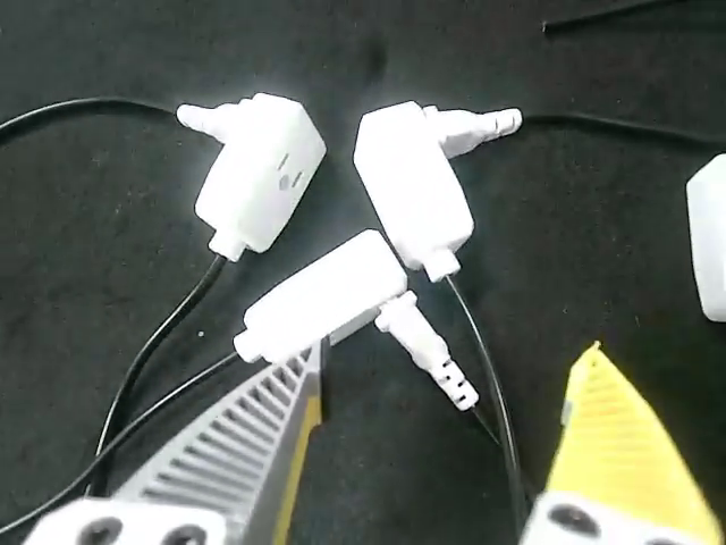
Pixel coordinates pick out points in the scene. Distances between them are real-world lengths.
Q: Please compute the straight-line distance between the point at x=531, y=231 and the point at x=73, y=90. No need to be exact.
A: 8 inches
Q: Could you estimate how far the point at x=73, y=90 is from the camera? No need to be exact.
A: 9 inches
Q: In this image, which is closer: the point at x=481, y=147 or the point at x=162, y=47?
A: The point at x=481, y=147
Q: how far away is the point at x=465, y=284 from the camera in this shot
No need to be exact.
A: 7 inches
